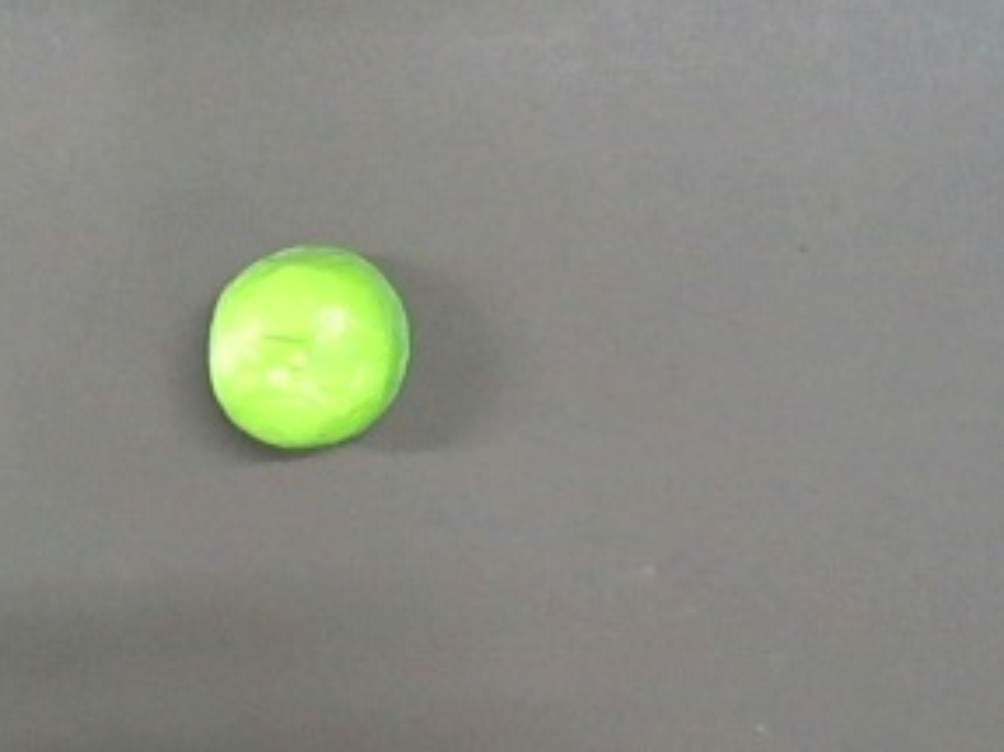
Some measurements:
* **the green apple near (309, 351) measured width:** 3.0 inches
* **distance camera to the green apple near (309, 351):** 19.0 inches
